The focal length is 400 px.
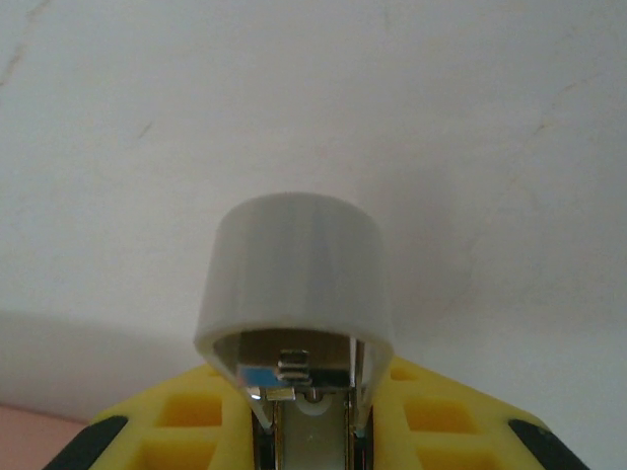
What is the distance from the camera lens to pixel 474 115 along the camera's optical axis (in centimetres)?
11.4

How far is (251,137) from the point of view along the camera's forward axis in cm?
12.8

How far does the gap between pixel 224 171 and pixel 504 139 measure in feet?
0.282

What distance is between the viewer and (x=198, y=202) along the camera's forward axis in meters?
0.134

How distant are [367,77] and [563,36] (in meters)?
0.054

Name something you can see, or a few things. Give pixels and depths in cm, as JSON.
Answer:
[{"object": "pale grey-white stapler", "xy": [297, 278], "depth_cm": 5.9}]

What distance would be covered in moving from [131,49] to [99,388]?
12.3cm

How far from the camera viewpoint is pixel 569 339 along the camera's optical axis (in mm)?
114

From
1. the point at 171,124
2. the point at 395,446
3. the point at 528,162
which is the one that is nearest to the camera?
the point at 395,446

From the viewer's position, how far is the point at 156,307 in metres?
0.140

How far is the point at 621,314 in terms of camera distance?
0.110 m

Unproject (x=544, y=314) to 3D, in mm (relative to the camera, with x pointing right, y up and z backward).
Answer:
(66, -23, -115)

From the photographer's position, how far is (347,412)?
0.254ft

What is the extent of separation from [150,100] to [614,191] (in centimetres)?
14.4

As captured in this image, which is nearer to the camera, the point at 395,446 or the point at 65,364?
the point at 395,446

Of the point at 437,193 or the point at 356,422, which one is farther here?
the point at 437,193

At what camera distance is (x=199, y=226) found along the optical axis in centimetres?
13.4

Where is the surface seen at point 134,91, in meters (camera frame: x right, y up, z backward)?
(-0.062, 0.049, -0.136)
